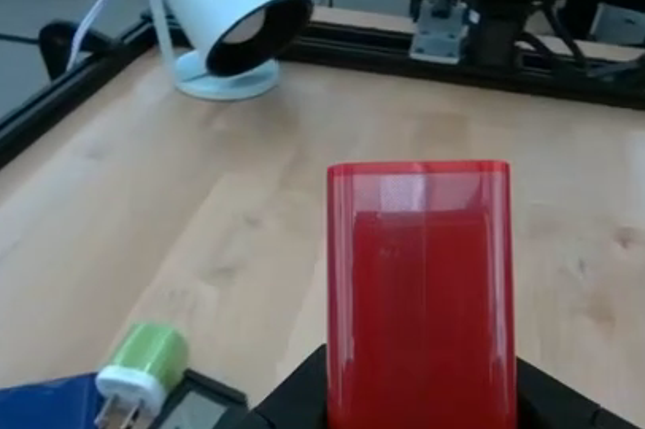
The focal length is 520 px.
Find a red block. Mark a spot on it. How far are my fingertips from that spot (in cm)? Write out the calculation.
Where the fingertips would meet: pixel (404, 362), depth ≈ 11.0 cm
Red block: pixel (421, 347), depth ≈ 7.1 cm
Ahead = object depth - fingertip depth = 7.1 - 11.0 = -3.9 cm
Right of the fingertips ≈ -0.1 cm
Down from the fingertips ≈ -0.9 cm
Distance = √(ahead² + right² + down²) = √((-3.9)² + (-0.1)² + (-0.9)²) = 4.0 cm
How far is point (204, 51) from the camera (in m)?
0.422
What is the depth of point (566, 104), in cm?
51.6
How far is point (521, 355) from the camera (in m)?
0.291
